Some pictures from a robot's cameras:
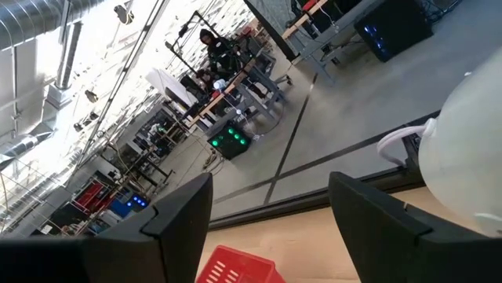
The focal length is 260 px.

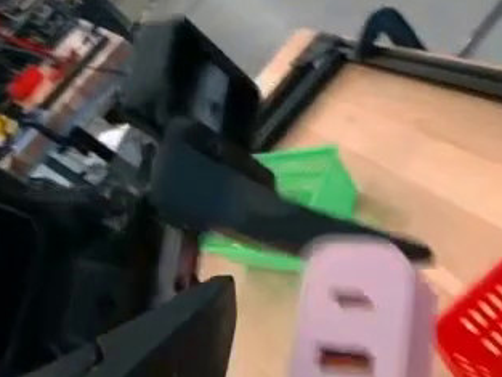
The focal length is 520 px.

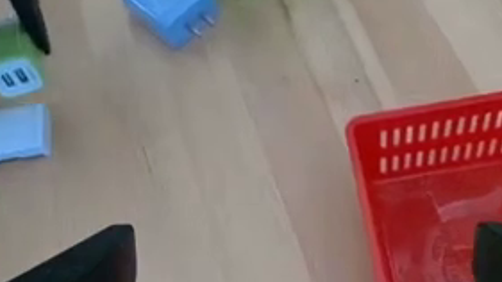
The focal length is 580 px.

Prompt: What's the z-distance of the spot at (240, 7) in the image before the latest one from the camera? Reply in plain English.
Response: Close to 4.12 meters.

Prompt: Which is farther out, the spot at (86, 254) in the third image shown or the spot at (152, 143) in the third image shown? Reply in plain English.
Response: The spot at (152, 143) in the third image shown is the farther one.

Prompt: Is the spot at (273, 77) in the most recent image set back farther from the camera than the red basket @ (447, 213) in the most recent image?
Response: Yes.

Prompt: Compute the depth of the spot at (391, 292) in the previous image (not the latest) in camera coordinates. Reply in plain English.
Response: 0.11 meters, roughly.

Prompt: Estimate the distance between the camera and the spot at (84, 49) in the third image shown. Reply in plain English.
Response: 0.44 meters from the camera.

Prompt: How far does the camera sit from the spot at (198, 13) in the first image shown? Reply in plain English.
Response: Around 3.47 meters.

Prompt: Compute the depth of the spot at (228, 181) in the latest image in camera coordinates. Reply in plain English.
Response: The camera is 0.37 meters from the spot at (228, 181) in the latest image.

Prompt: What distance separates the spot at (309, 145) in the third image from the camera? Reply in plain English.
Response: About 0.37 meters.

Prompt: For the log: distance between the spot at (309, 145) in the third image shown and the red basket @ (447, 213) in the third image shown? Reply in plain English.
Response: It comes to 0.09 meters.

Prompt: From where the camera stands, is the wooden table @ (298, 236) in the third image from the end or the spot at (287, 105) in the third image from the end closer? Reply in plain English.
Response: The wooden table @ (298, 236) in the third image from the end is closer to the camera.

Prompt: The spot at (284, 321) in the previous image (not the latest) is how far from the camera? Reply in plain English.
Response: Maybe 0.46 meters.

